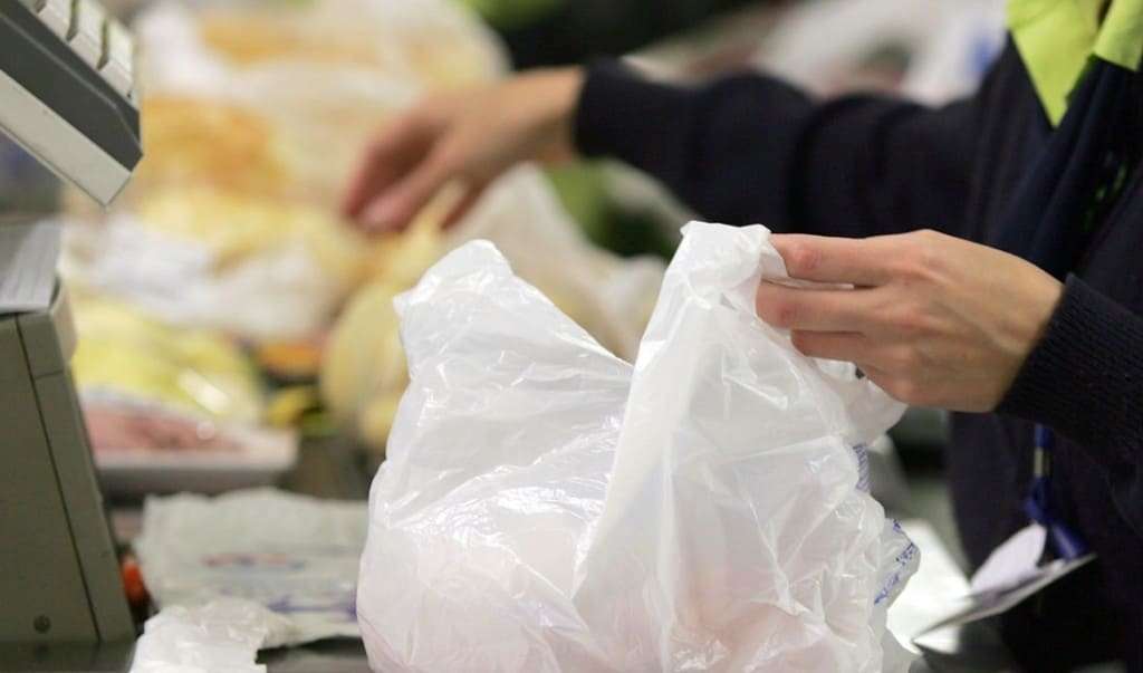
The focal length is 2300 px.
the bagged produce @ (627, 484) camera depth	4 feet
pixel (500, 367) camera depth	4 feet
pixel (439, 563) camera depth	4 feet
